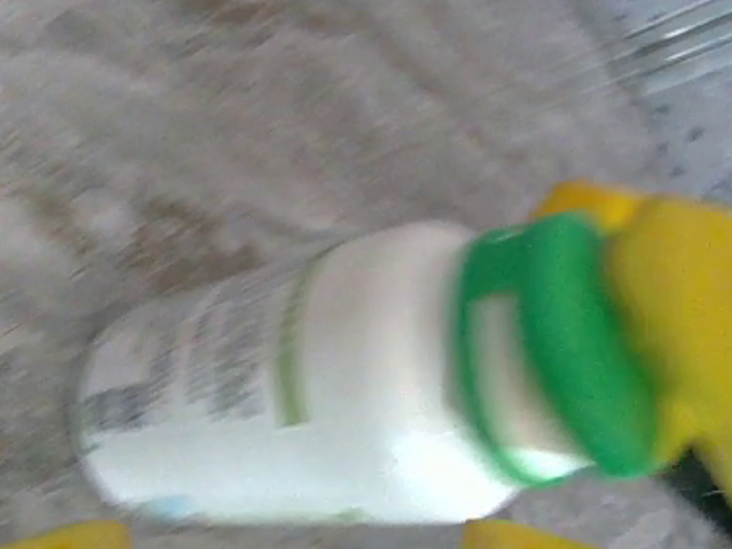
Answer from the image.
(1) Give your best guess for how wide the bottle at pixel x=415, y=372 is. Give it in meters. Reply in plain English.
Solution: The bottle at pixel x=415, y=372 measures 0.046 meters across.
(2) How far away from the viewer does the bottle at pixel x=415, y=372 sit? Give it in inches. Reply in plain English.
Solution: Looking through the camera, the bottle at pixel x=415, y=372 is about 4.3 inches away.
